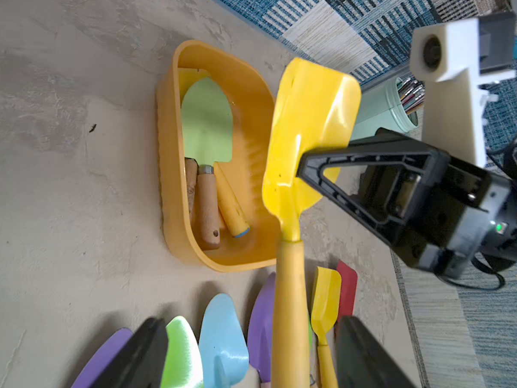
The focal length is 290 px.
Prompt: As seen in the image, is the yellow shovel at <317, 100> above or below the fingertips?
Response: above

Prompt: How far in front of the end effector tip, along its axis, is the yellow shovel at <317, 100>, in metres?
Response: 0.107

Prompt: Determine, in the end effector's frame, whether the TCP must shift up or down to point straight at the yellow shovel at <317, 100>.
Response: up

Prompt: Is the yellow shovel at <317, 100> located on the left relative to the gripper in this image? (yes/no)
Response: no

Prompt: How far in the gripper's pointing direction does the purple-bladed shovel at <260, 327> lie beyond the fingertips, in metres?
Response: 0.169

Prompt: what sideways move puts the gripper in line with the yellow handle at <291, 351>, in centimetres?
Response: 2.2 to the right

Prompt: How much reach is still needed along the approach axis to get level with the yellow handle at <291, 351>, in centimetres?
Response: 4.2

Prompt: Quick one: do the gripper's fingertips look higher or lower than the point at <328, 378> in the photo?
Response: higher

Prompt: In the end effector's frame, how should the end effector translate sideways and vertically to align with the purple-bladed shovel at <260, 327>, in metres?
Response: 0.008 to the right, 0.235 down

